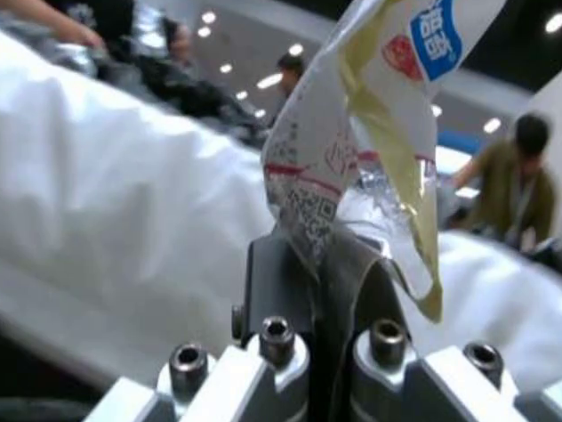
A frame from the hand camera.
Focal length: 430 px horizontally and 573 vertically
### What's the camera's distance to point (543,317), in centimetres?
34.6 cm

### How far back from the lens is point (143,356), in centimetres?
36.6 cm

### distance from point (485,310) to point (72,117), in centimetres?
38.7 cm

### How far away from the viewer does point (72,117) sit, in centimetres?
40.4 cm

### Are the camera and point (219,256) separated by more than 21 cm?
Yes

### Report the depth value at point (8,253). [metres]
0.386 m

